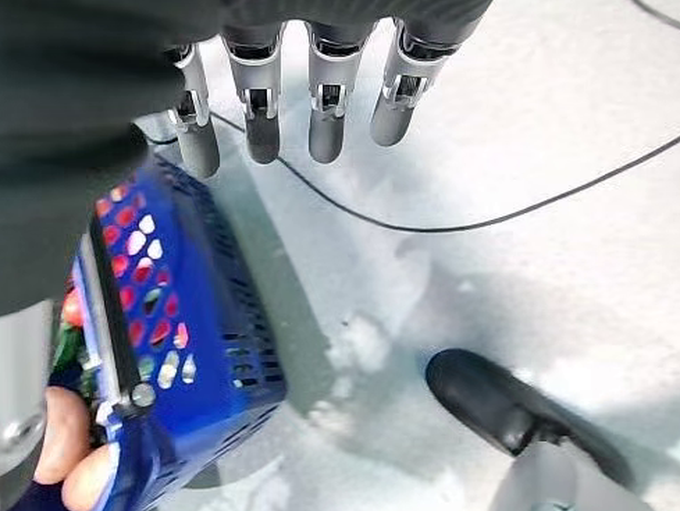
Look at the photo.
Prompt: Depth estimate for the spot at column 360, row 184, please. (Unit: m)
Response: About 0.610 m

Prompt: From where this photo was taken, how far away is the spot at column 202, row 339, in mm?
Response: About 369 mm

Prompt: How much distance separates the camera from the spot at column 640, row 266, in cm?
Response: About 50.1 cm

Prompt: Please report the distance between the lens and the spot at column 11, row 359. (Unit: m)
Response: About 0.060 m

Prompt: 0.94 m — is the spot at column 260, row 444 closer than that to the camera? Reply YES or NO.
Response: YES

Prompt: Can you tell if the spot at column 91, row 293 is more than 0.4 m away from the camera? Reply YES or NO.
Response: NO

